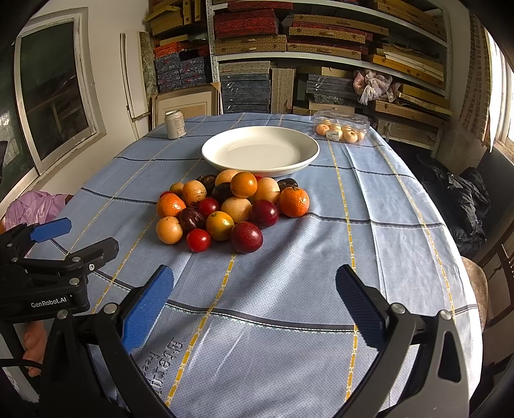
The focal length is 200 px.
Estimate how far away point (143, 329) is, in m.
0.066
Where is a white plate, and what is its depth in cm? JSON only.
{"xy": [266, 151], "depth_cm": 45.2}
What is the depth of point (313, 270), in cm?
22.3
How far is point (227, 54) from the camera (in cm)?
112.1
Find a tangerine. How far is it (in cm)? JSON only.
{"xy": [293, 201], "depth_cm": 27.3}
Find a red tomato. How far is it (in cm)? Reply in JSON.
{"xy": [199, 238], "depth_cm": 24.0}
